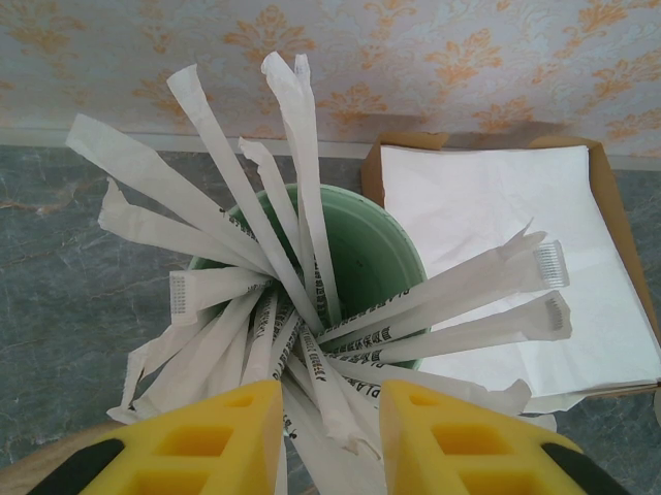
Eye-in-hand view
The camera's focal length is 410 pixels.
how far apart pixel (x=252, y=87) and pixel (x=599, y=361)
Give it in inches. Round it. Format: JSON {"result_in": 13}
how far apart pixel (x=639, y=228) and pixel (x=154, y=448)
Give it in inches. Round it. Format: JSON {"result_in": 19}
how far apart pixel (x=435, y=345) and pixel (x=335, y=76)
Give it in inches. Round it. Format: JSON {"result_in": 9}
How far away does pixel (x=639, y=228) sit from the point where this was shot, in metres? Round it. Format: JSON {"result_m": 0.41}
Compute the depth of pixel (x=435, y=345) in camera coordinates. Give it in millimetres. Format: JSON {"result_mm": 160}
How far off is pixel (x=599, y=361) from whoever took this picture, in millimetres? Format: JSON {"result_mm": 302}
